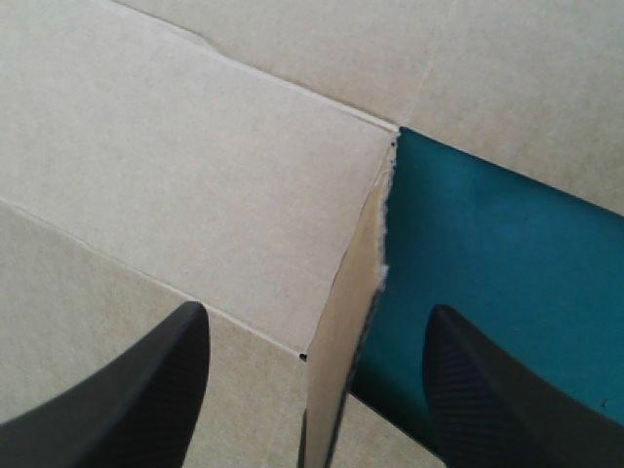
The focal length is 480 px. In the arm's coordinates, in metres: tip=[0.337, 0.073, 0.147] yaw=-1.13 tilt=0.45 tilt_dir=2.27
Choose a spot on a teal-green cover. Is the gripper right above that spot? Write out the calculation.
Teal-green cover: at (487, 224)
Going straight down, the gripper lands at: (393, 224)
Gap right in the image ≈ 0.032 m
Gap up in the image ≈ 0.008 m
Image right, in the arm's axes = (cos(yaw), sin(yaw)) = (cos(-1.13), sin(-1.13)) = (0.427, -0.904)
Image up, in the arm's axes = (-sin(yaw), cos(yaw)) = (0.904, 0.427)
Move = gap right × image right + gap up × image up = 0.032 × (0.427, -0.904) + 0.008 × (0.904, 0.427) = (0.021, -0.026) m
Goal = tip + move = (0.337, 0.073) + (0.021, -0.026) = (0.358, 0.047) m
Distance to move = √(0.021² + (-0.026)²) = 0.033 m
Lined up (within 0.02 m)? 0.033 ≥ 0.02, so no
